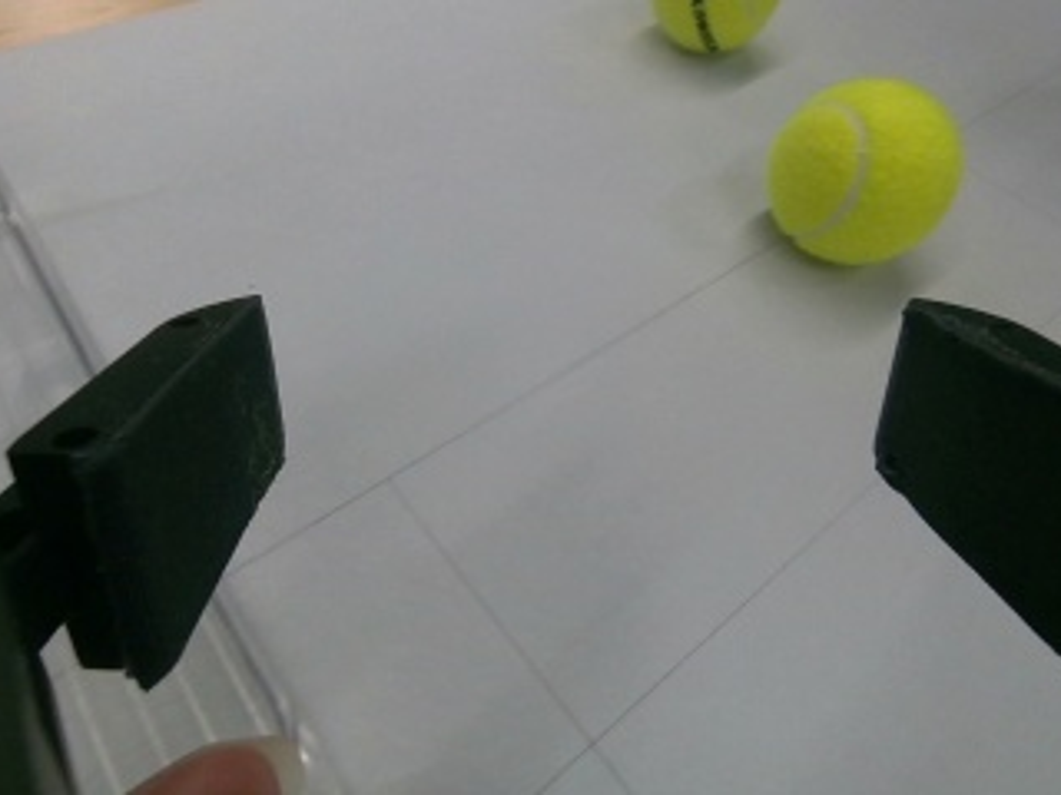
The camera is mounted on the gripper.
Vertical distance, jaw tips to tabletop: 0.11 m
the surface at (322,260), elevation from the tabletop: 0.00 m
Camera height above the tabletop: 0.19 m
